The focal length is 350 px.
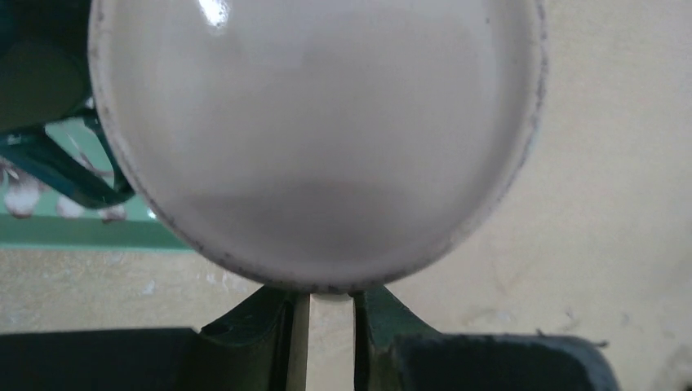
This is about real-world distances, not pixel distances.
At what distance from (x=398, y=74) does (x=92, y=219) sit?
0.629ft

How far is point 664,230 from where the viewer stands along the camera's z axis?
0.983 feet

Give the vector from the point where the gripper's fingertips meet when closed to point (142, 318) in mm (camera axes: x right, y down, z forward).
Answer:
(-128, 54, 78)

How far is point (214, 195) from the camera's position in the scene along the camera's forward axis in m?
0.090

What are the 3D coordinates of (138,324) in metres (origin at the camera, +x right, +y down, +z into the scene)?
(-0.139, 0.082, 0.227)

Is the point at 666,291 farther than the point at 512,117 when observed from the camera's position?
Yes

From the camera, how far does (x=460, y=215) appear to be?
0.301 ft

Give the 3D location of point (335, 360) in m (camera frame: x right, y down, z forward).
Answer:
(-0.012, 0.127, 0.274)

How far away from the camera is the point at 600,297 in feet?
1.032

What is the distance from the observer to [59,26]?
9.0 cm

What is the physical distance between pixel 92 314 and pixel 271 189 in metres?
0.203

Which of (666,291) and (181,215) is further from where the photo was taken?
(666,291)

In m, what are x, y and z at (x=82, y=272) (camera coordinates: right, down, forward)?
(-0.161, 0.044, 0.207)

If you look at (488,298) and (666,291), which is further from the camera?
(666,291)

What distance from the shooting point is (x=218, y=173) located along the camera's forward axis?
90 mm

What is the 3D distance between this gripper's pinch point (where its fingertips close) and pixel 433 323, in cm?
17.1

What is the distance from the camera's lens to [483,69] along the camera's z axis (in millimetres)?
93

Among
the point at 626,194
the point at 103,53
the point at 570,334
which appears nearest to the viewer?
the point at 103,53

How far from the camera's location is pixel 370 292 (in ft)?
0.310

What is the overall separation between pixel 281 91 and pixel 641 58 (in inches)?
10.45

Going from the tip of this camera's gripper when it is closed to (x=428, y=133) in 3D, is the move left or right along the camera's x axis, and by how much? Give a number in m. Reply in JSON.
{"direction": "right", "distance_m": 0.028}

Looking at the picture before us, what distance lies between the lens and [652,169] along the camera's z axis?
10.69 inches

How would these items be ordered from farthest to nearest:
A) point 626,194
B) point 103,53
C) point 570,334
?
point 570,334 > point 626,194 > point 103,53

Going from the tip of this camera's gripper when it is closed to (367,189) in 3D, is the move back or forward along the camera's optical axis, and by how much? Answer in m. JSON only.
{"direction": "back", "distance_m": 0.054}

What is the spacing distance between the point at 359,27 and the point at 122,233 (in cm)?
17.9

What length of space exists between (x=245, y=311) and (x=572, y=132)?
0.252m

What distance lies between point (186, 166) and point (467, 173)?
0.072 metres
